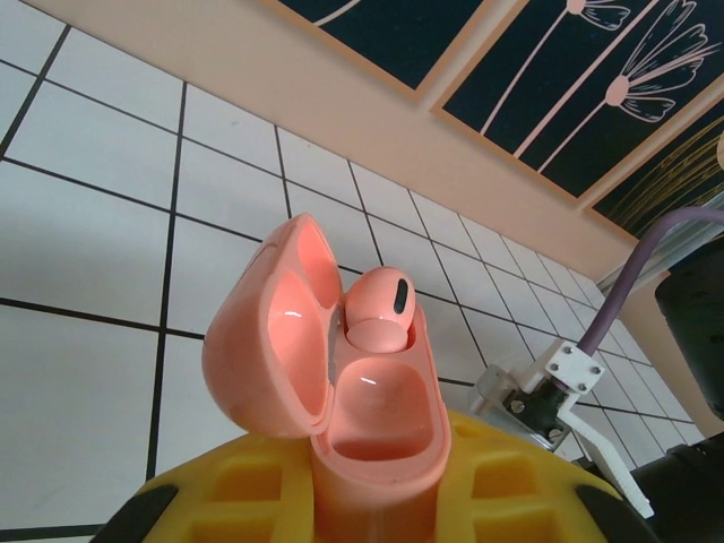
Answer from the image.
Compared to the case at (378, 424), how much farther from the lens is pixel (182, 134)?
307 mm more distance.
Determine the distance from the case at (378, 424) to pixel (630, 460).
I get 533 mm.
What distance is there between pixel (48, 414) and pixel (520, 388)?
Straight line: 206 mm.
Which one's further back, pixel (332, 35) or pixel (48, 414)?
Pixel (332, 35) is farther.
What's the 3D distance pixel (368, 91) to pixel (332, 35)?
Estimated: 72 mm.
